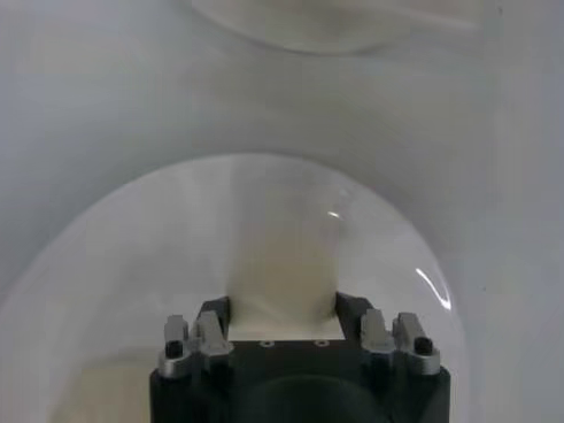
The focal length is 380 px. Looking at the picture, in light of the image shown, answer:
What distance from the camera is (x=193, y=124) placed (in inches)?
9.54

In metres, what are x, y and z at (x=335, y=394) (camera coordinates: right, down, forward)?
(0.018, 0.063, 0.130)

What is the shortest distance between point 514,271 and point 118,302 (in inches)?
12.04

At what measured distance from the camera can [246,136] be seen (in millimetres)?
253

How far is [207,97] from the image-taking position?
245 mm

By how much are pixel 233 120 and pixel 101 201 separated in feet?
0.323

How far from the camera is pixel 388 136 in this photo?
28.4 cm

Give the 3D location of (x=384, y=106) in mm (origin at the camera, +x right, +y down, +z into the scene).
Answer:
(75, -78, 284)

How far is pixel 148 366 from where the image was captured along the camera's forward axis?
0.750ft

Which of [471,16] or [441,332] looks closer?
[441,332]

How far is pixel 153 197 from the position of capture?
8.49 inches

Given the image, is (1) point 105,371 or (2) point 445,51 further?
(2) point 445,51

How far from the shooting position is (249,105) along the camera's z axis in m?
0.254

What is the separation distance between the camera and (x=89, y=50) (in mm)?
225

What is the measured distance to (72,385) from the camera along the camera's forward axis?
0.214 m

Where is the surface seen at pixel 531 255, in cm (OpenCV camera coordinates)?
(21.0, 3.7, 32.4)

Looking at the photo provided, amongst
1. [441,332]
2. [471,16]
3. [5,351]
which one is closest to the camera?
[5,351]

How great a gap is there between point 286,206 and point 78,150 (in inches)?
5.17

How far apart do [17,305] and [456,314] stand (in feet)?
0.928

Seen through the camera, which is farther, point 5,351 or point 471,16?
point 471,16

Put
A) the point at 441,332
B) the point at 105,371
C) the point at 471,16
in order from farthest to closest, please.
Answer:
the point at 471,16, the point at 441,332, the point at 105,371

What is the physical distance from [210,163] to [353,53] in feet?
0.451

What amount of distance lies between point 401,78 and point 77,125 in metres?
0.227
